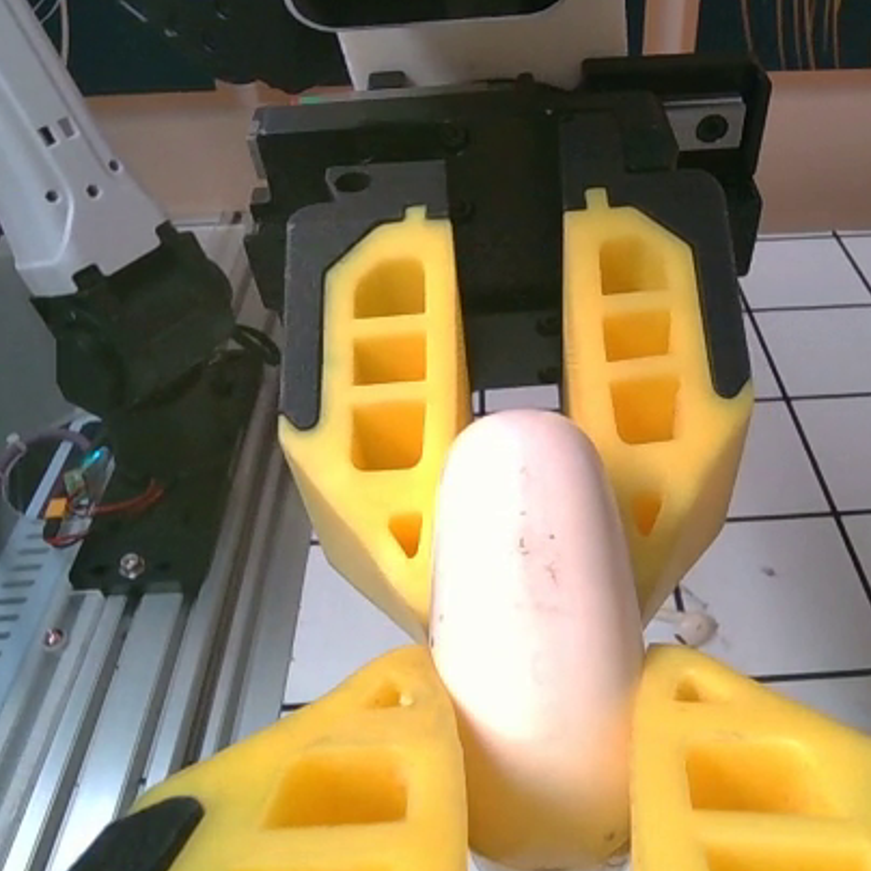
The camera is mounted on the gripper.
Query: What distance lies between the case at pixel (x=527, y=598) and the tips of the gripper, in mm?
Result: 18 mm
